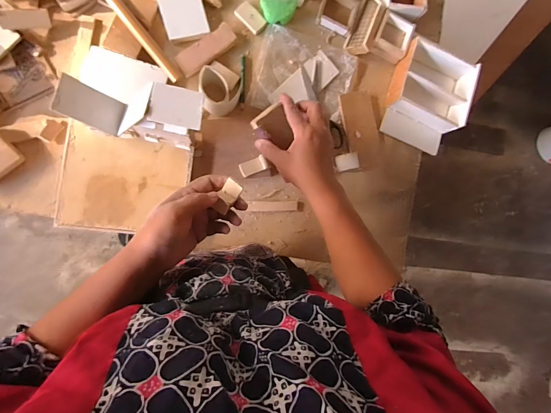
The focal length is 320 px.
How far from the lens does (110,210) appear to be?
456mm

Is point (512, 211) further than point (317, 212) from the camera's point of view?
Yes

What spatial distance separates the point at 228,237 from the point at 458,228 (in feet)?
4.347

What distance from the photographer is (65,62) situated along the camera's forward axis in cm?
47.8

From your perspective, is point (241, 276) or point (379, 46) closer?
point (241, 276)

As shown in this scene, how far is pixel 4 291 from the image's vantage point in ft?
3.929

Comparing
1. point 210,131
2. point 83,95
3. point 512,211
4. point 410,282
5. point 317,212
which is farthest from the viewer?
point 512,211

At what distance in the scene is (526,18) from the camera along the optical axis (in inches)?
50.97

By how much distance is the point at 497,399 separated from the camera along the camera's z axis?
1.466 meters

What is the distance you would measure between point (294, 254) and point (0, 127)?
1.550 feet

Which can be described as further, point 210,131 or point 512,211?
point 512,211

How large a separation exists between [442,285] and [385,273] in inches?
50.48

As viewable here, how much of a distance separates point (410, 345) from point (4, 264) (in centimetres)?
146.0

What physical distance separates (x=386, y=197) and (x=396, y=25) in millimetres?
307

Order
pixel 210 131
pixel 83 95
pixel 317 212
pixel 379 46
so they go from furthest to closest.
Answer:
1. pixel 379 46
2. pixel 210 131
3. pixel 317 212
4. pixel 83 95

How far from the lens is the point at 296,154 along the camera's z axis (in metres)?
0.440

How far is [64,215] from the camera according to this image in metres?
0.447

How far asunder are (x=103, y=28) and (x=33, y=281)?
1.126 metres

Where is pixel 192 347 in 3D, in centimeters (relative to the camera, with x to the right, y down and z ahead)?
(-6.6, 11.2, 25.2)

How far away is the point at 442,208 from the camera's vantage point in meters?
1.511

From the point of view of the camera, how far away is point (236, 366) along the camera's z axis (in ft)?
0.888

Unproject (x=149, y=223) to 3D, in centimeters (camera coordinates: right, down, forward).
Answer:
(-14.0, 1.9, 35.2)

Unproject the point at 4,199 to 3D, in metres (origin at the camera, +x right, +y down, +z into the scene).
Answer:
(-0.396, -0.011, 0.461)
